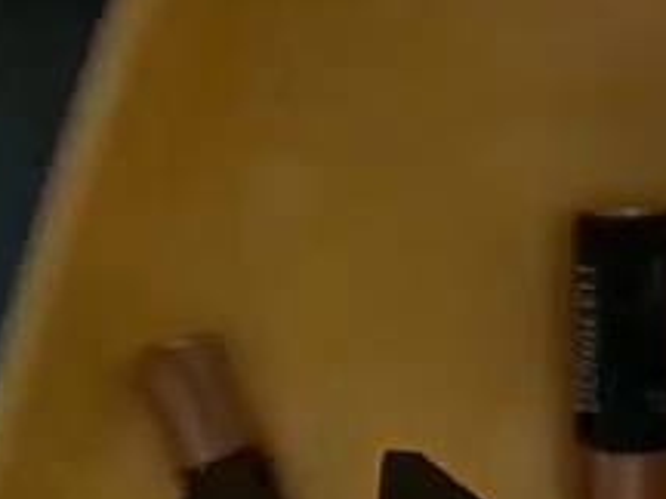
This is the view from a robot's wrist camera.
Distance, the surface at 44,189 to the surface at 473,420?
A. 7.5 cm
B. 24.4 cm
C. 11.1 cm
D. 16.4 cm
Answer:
A
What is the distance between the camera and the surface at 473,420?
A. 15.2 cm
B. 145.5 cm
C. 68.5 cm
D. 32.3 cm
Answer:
A
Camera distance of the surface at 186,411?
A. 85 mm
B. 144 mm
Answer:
B
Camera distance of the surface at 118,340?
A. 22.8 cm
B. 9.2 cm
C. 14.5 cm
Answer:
C
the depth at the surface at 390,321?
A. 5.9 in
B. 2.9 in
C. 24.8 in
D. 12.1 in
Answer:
A
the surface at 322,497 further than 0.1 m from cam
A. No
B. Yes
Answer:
B
